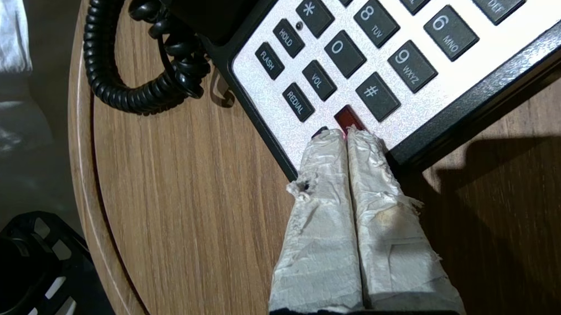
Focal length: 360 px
### the depth at the black phone handset at (155, 96)? (in centimetres)
20.4cm.

### How far into the scene is the keypad at (380, 27), counting from the camera? (in centimetres)
12.0cm.

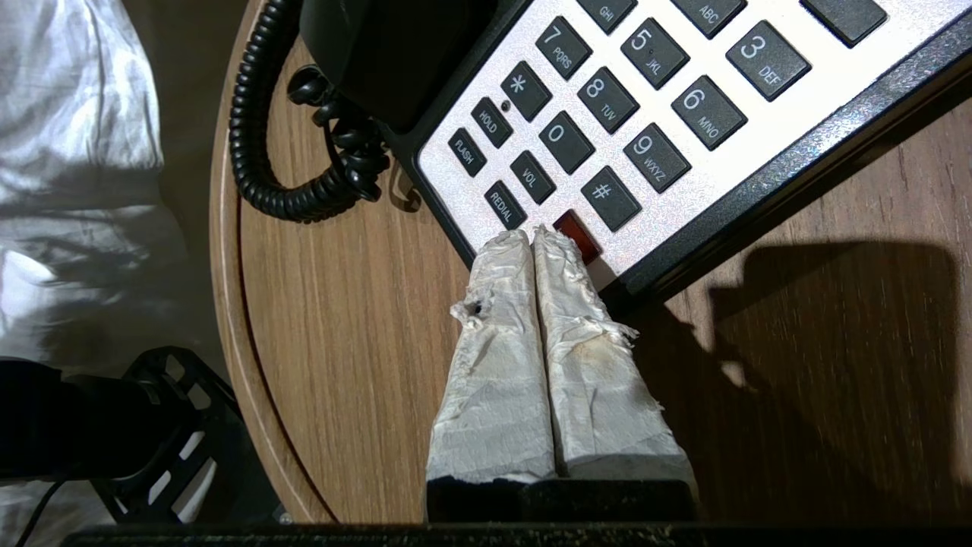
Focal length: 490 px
### the depth at the black phone handset at (362, 33)? (in centimetres)
13.7cm.

### How far into the scene is the keypad at (602, 93), counting from the camera? (in centimetres)
12.6cm.

